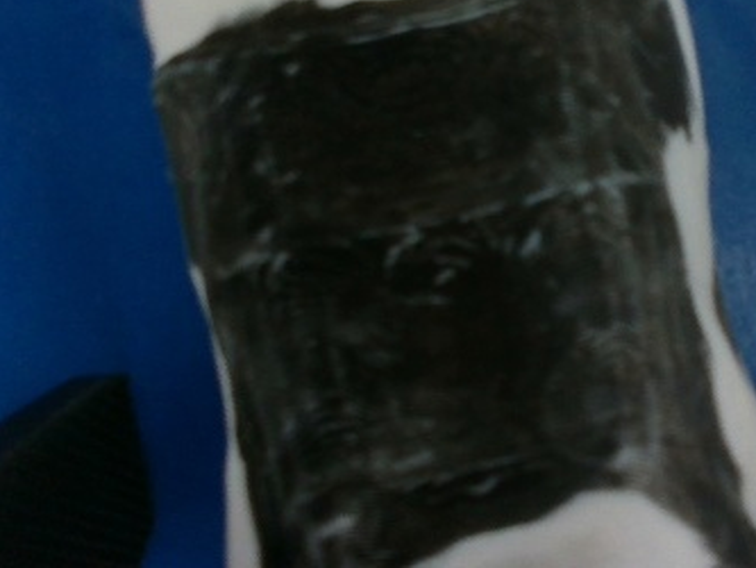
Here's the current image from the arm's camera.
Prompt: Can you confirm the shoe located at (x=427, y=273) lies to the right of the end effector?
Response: no

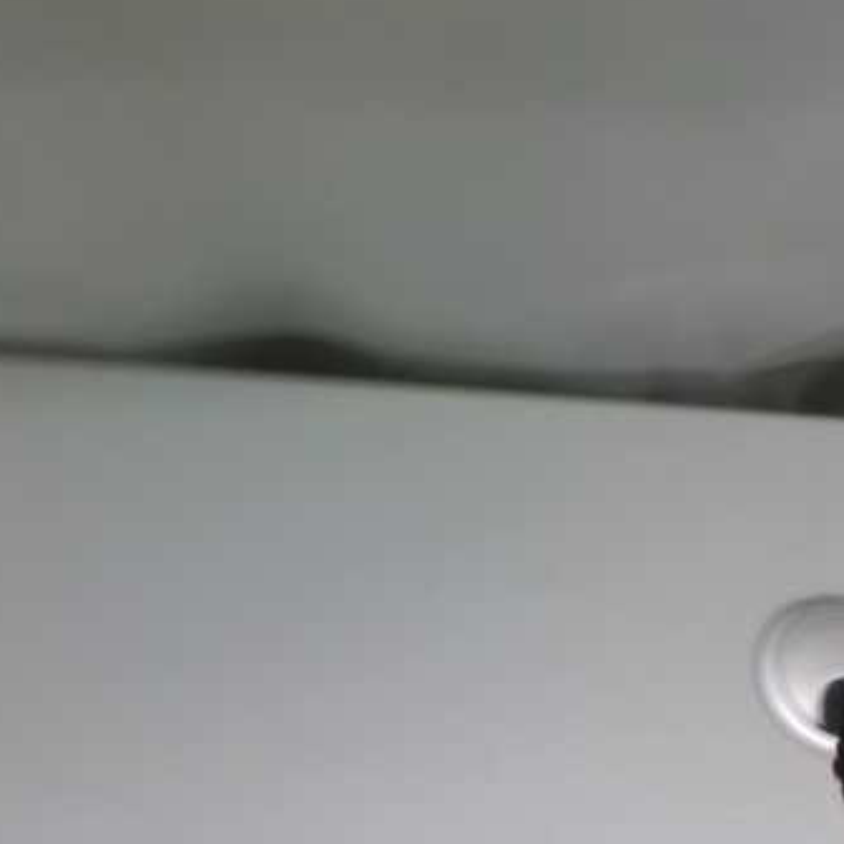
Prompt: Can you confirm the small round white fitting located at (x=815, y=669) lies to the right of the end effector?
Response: yes

